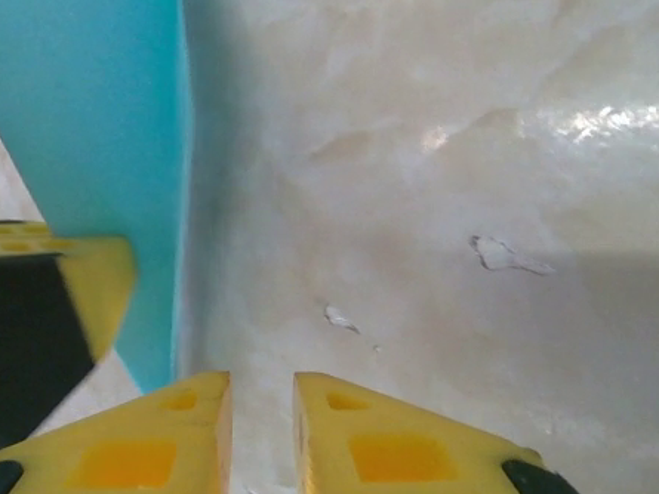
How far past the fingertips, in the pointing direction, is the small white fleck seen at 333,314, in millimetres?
61 mm
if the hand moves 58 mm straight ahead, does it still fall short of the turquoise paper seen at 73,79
yep
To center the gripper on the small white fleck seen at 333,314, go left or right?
right
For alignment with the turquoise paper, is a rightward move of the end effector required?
nope
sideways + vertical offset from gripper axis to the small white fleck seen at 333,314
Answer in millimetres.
right 20 mm and down 31 mm
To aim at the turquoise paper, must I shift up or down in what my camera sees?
up
